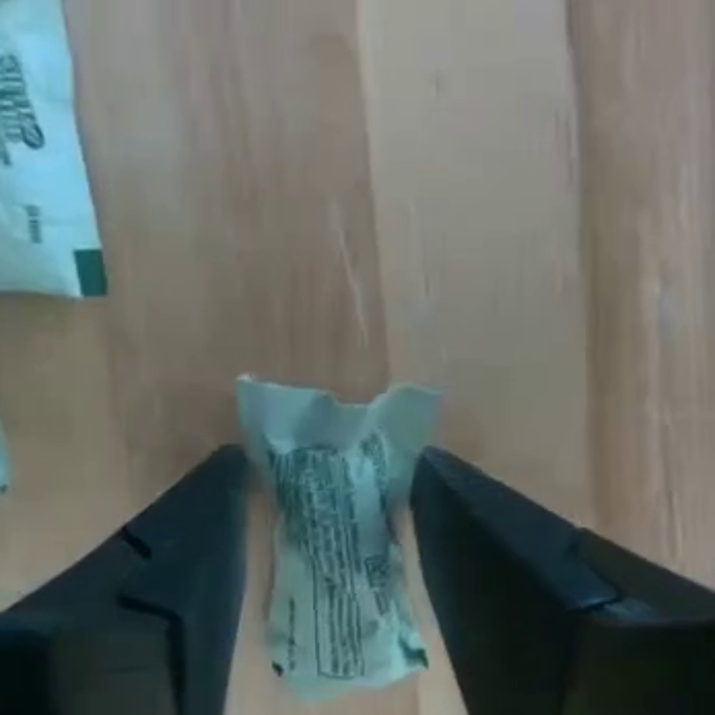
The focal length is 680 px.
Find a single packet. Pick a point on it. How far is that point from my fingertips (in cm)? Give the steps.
Where the fingertips would meet: at (346, 484), depth ≈ 10.9 cm
Single packet: at (334, 538), depth ≈ 10.7 cm
Forward = object depth − fingertip depth = 10.7 − 10.9 = -0.2 cm
Right of the fingertips ≈ -0.2 cm
Down from the fingertips ≈ 0.9 cm
Straight-line distance = √(forward² + right² + down²) = √((-0.2)² + (-0.2)² + 0.9²) = 0.9 cm
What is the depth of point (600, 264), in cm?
10.0
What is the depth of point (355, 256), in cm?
9.9
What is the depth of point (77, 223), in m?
0.10
